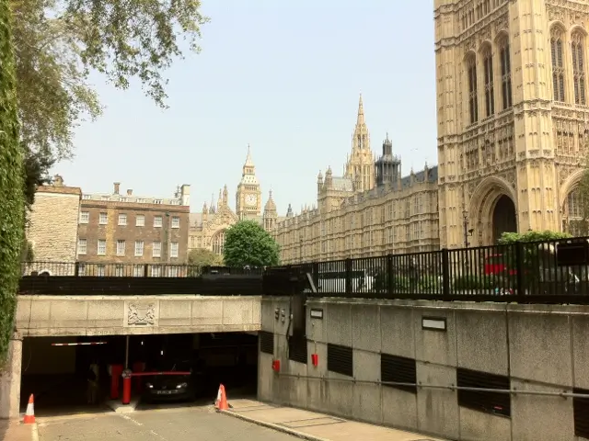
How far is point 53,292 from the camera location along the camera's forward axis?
1943cm

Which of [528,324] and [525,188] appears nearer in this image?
[528,324]

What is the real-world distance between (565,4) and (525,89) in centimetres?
1246

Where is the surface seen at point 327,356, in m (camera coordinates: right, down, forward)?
(0.98, 4.05, 15.91)

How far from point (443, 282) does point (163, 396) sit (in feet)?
42.8

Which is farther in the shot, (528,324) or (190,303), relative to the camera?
(190,303)

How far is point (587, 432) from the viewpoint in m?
8.11

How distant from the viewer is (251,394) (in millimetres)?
22998

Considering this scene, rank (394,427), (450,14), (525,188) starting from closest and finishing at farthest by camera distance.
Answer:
(394,427)
(525,188)
(450,14)

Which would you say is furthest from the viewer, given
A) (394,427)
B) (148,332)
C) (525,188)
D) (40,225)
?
(525,188)

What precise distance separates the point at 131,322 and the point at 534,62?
52.0 metres

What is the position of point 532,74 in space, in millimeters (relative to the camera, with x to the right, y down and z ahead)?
(25041, -15348, 56116)

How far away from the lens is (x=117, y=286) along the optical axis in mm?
20463

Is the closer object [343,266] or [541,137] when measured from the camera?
[343,266]

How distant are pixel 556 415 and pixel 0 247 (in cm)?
926

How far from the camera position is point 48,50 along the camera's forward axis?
1671cm

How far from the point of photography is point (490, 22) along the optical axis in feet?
207

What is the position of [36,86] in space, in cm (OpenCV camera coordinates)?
(-791, -410, 1632)

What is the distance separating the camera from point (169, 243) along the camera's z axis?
60.1m

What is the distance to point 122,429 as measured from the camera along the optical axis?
597 inches

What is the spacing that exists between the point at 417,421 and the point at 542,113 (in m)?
51.3

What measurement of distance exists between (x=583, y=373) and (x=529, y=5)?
58698 millimetres

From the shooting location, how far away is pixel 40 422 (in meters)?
17.1
